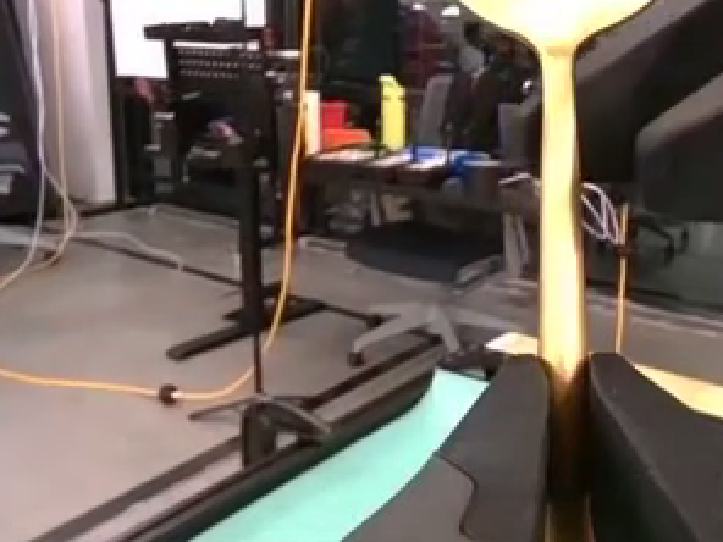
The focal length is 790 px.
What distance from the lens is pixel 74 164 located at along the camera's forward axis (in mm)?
5173

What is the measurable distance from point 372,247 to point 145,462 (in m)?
1.174

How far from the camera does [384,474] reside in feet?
1.994

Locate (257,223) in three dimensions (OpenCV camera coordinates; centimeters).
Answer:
(-40.3, -19.4, 328.9)

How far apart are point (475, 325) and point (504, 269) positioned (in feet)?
0.965

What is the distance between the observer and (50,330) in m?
3.648

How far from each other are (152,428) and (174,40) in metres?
1.320

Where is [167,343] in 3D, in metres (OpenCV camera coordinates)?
(-0.788, 0.297, 3.459)

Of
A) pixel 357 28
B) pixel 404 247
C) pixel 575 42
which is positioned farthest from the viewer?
pixel 357 28

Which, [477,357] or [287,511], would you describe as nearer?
[287,511]

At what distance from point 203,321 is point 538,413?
369.9cm

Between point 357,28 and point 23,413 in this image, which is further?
point 357,28

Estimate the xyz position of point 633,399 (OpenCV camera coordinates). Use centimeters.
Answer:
(3.0, 1.4, 8.5)

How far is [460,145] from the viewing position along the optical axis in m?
2.871

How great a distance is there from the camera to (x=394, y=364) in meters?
3.143

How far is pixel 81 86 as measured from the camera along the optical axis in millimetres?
5089

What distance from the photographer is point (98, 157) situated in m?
5.217

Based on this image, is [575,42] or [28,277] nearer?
[575,42]

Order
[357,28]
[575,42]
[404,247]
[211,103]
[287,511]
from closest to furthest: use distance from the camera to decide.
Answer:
1. [575,42]
2. [287,511]
3. [211,103]
4. [404,247]
5. [357,28]

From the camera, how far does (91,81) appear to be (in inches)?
199.73

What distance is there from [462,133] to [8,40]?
113.02 inches

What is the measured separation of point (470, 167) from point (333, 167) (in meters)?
0.455

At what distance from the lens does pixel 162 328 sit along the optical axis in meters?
3.654
